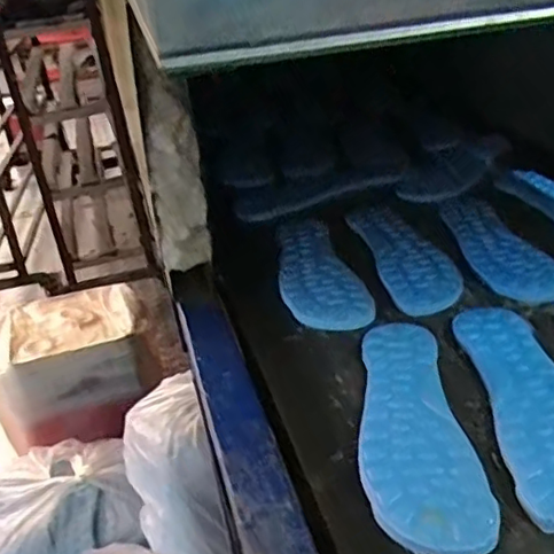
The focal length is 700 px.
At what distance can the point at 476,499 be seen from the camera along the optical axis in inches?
17.27

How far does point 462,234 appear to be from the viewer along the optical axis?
0.78 meters

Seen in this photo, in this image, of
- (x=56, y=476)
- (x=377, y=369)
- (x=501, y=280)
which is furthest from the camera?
(x=56, y=476)

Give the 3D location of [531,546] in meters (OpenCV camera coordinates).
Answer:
(0.153, 0.162, 0.412)

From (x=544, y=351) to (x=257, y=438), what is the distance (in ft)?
0.82

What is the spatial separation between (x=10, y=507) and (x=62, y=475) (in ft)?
0.31

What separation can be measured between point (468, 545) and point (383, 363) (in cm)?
18.9

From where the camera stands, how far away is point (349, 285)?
700mm

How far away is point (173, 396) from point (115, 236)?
5.477ft

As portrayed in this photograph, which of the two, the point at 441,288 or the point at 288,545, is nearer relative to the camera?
the point at 288,545

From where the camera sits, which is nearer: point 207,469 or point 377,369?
point 377,369

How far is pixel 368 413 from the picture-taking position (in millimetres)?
529

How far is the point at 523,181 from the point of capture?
2.877 feet

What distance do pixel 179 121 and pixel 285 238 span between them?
221mm

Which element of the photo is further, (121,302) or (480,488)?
(121,302)

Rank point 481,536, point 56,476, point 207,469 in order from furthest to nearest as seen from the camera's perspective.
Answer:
point 56,476
point 207,469
point 481,536

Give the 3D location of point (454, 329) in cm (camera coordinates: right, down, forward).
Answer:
(15.9, 4.7, 61.9)

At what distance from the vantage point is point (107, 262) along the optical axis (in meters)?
2.14

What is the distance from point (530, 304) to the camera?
2.129ft

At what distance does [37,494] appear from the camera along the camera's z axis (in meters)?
1.17

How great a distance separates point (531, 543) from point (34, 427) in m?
1.13

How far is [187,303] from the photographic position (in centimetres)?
72.7

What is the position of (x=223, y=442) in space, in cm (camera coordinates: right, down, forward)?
(-3.9, 12.1, 51.8)
